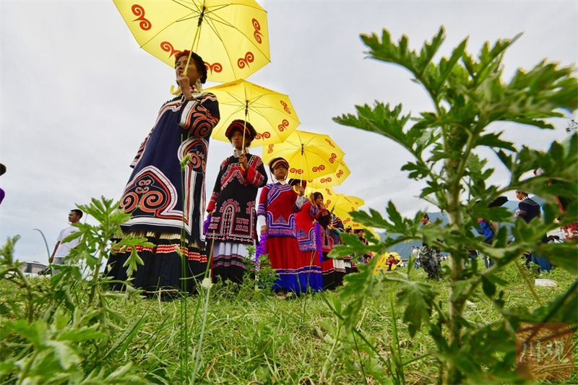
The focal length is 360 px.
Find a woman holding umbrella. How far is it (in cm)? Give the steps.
Location: (170, 189)
Edges: (152, 291), (193, 55)
Apparent size = √((193 − 152)² + (291 − 55)²) = 240 px
True size ≈ 157.9 cm
Distance from the camera = focal length × true size / apparent size = 360 × 157.9 / 240 = 236.8 cm
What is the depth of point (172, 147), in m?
2.460
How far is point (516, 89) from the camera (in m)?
0.840
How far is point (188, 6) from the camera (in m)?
3.007
